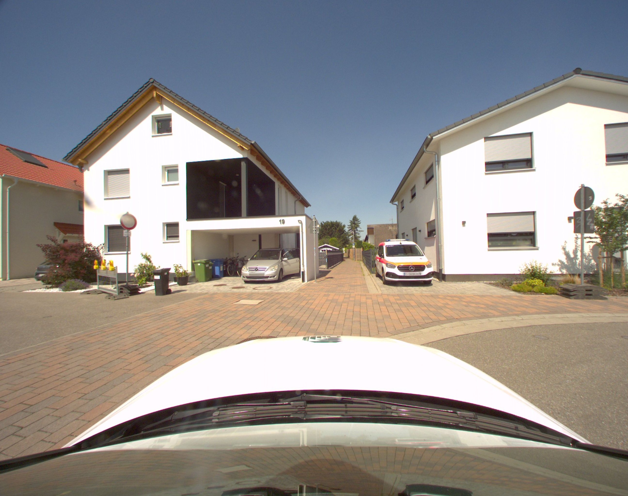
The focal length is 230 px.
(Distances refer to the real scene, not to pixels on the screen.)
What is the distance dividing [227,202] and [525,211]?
1557 centimetres

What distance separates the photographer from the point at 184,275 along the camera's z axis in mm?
10559

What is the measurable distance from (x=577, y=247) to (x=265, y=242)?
14.7m

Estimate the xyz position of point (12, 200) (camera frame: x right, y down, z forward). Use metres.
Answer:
(-17.52, -2.59, 13.47)

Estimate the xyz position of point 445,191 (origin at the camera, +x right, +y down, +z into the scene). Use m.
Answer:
(5.19, -2.23, 9.59)

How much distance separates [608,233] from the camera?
285 inches

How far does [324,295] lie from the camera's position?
7.35m

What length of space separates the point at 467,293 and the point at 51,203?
77.6 ft

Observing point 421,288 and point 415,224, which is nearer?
point 421,288

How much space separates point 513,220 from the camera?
9224mm

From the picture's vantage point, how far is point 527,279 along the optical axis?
7.61 m

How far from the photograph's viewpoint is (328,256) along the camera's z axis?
18.6m

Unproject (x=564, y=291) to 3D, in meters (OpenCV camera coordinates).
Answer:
(6.72, 1.21, 6.41)

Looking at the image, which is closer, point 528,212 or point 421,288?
point 421,288

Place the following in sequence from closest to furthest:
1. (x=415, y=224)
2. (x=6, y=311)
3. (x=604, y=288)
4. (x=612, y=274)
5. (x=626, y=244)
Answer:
(x=604, y=288)
(x=6, y=311)
(x=626, y=244)
(x=612, y=274)
(x=415, y=224)

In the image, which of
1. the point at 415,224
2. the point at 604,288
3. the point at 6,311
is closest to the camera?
the point at 604,288

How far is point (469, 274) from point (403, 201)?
9.61 m

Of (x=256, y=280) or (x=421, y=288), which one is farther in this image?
(x=256, y=280)

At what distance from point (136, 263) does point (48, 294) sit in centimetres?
324

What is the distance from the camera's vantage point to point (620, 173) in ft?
27.9

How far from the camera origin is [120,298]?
784 centimetres

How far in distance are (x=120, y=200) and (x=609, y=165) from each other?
21106 millimetres

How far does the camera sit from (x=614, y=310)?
16.9ft
